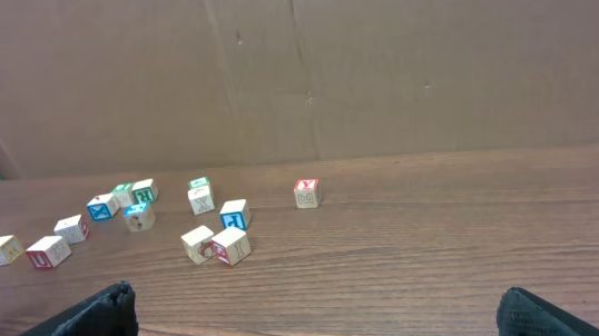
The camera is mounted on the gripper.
Let's figure out how wide the small white letter cube at (x=197, y=239) is.
A) 3 cm B) 2 cm C) 12 cm D) 6 cm

A

Distance of the small white letter cube at (x=197, y=239) from the lens?
A) 43 cm B) 77 cm

A

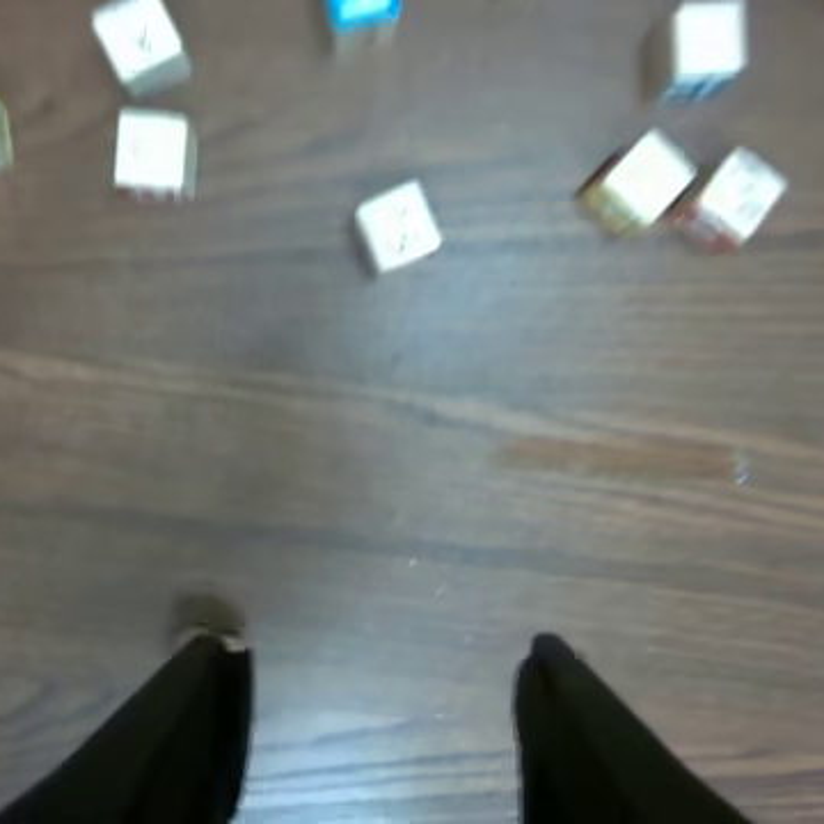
Distance of the small white letter cube at (x=392, y=216) from the lens?
A) 33 cm B) 20 cm

A

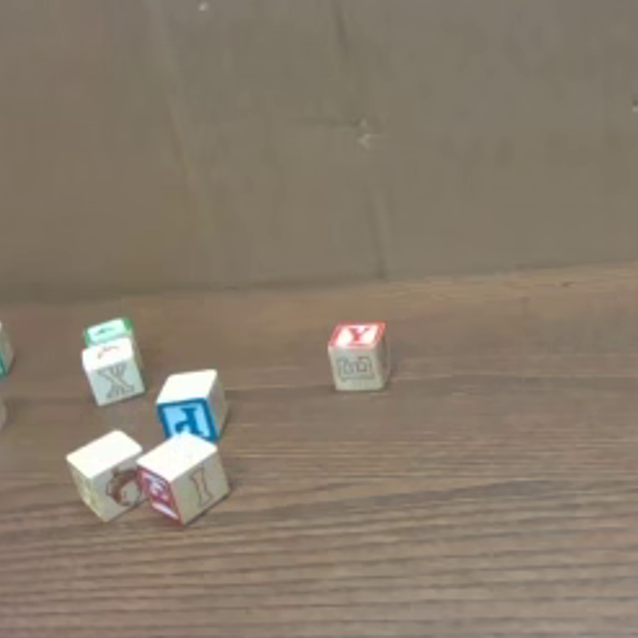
Distance of the small white letter cube at (x=104, y=463) from the lens?
A) 70 cm B) 42 cm

B

